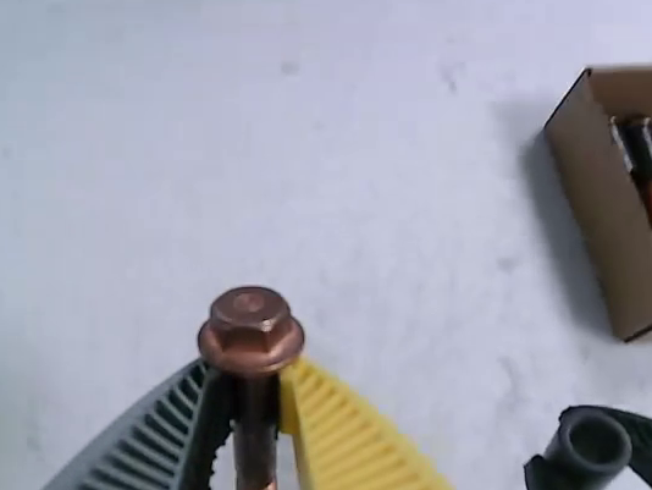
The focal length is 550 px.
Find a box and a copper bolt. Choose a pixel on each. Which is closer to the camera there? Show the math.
Box: at (629, 253), depth ≈ 28.8 cm
Copper bolt: at (252, 337), depth ≈ 10.5 cm
Depths: 10.5 < 28.8
Closer: copper bolt
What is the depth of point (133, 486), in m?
0.086
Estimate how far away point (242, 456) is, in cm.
12.2
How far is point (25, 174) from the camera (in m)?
0.321
